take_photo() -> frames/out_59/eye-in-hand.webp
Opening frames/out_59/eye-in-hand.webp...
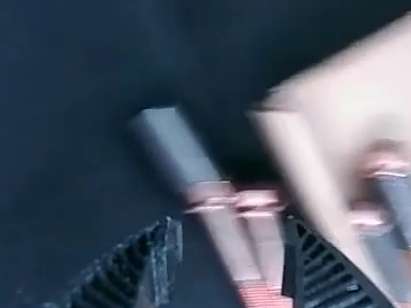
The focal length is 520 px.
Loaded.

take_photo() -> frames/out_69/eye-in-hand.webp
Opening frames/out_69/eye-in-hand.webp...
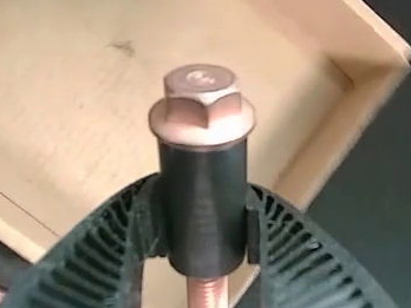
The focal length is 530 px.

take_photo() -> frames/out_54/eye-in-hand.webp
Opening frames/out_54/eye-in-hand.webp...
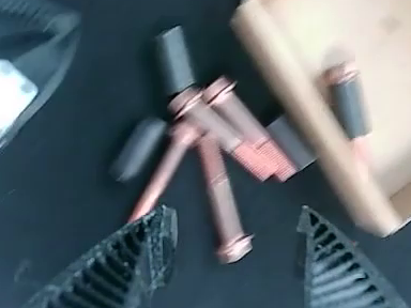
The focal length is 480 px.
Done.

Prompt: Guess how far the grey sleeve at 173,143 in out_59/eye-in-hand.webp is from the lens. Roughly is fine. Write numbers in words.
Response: Twenty centimetres

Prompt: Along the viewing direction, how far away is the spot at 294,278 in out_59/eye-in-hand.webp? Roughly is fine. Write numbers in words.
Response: Eleven centimetres

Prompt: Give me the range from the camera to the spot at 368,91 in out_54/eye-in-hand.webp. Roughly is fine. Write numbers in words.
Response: Thirty-one centimetres

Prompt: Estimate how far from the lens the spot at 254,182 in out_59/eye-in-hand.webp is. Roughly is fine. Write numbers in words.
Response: Twenty-two centimetres

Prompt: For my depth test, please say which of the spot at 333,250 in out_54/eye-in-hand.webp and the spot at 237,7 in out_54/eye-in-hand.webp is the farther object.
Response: The spot at 237,7 in out_54/eye-in-hand.webp

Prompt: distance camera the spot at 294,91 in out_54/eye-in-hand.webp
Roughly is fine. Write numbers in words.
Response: Twenty-seven centimetres

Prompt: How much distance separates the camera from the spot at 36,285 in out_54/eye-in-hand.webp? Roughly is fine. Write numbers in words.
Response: Twenty-nine centimetres

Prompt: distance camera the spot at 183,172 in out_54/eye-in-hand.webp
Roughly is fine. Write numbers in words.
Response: Thirty centimetres

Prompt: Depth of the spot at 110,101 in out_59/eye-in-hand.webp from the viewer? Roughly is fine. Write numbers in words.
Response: Twenty-one centimetres

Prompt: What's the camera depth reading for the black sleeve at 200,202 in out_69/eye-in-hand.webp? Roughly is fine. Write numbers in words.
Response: Eleven centimetres

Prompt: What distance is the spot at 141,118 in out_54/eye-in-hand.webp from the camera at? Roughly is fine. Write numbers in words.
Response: Twenty-nine centimetres

